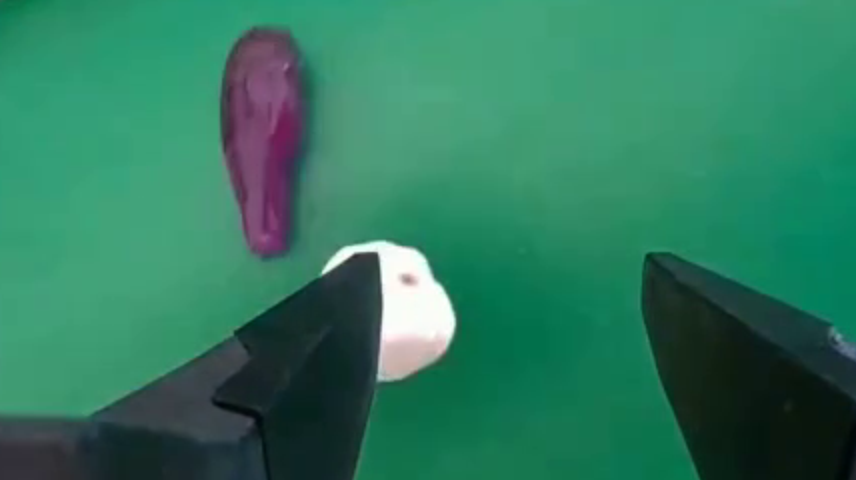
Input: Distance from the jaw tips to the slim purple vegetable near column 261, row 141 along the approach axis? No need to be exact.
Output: about 6 centimeters
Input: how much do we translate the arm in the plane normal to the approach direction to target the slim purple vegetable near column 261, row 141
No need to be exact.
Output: 6 centimeters left, 1 centimeter up
